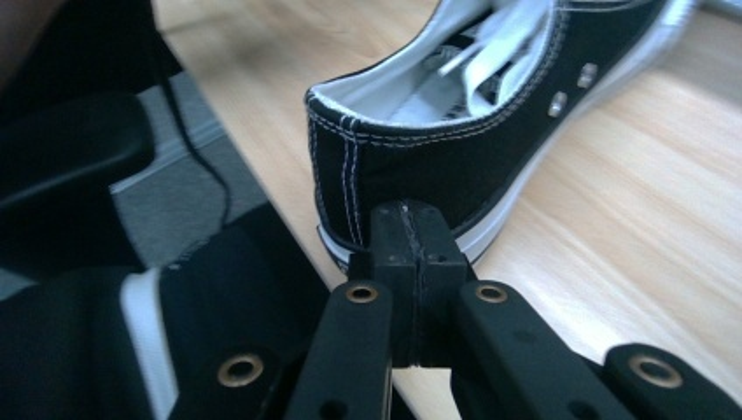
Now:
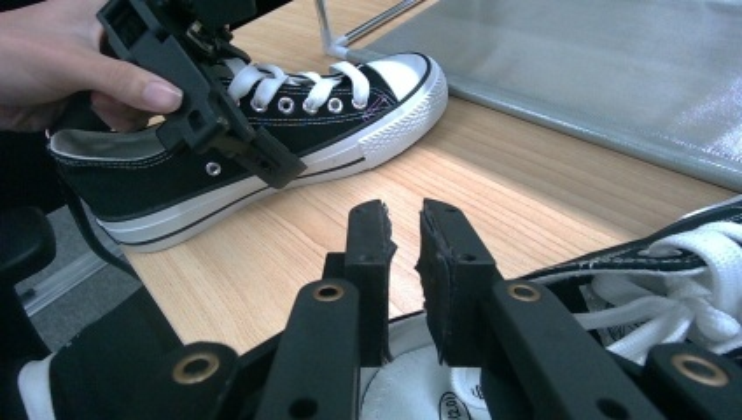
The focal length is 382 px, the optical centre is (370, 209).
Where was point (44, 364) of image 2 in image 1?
[147, 285]
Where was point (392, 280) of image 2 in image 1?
[683, 297]
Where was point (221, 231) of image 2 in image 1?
hidden
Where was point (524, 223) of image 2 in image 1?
out of view
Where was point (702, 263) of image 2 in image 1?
out of view
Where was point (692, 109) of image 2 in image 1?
out of view
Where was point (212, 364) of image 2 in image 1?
on the gripper
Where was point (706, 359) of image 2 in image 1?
on the gripper
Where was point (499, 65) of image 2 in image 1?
out of view
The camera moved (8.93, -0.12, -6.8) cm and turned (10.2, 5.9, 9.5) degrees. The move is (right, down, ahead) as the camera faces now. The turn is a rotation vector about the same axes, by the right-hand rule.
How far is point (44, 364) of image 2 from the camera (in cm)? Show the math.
Match in image 1: (147, 285)
Lens distortion: small
With the camera's turn undone = (147, 285) rotated by (-10.2, -5.9, -9.5) degrees = (98, 413)
Disparity in x = 98 - 44 = 54 px
Pixels from centre = 98 - 370 = -272 px
Depth = (focal length · move right - pixels from centre · move ahead) / disparity = (382 · 8.93 - (-272) · (-6.8)) / 54 = (3411.26 - 1849.6) / 54 = 1561.66 / 54 = 28.9 cm
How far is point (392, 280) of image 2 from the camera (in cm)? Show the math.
Match in image 1: (683, 297)
Lens distortion: small
With the camera's turn undone = (683, 297) rotated by (-10.2, -5.9, -9.5) degrees = (649, 313)
Disparity in x = 649 - 392 = 257 px
Pixels from centre = 649 - 370 = 279 px
Depth = (focal length · move right - pixels from centre · move ahead) / disparity = (382 · 8.93 - 279 · (-6.8)) / 257 = (3411.26 - (-1897.2)) / 257 = 5308.46 / 257 = 20.7 cm
